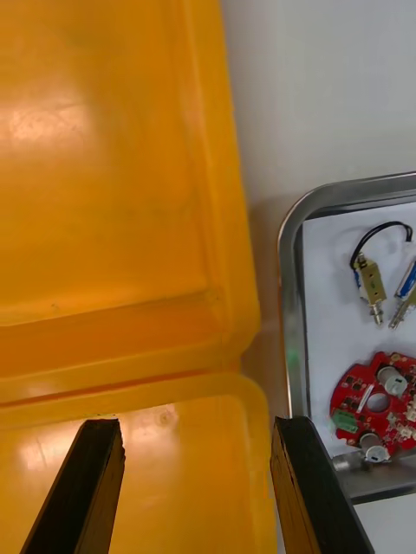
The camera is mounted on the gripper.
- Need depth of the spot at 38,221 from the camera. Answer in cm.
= 22.1
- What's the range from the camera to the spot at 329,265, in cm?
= 24.8
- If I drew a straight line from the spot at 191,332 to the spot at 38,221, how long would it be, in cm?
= 12.4
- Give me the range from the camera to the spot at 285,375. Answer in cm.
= 23.6
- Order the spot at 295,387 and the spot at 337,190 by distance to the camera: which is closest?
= spot at 337,190
